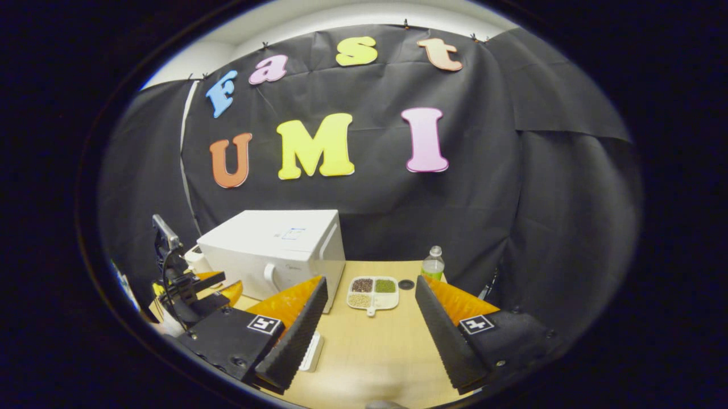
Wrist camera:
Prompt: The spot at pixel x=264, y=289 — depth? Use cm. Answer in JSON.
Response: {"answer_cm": 41.8}

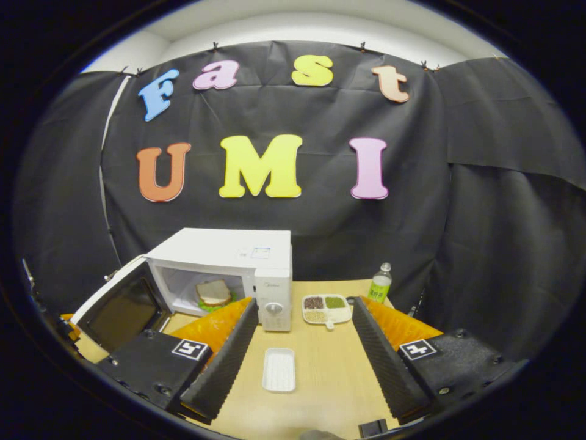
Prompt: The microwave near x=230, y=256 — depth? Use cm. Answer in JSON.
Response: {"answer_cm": 49.4}

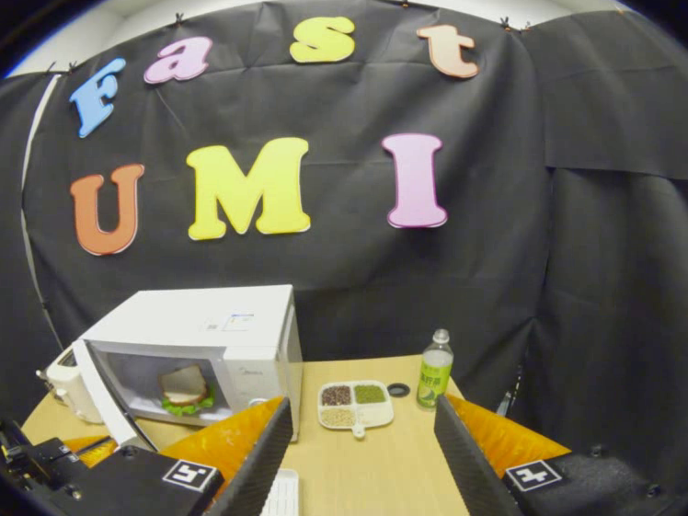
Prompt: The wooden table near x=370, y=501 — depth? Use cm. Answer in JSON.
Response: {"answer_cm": 30.6}

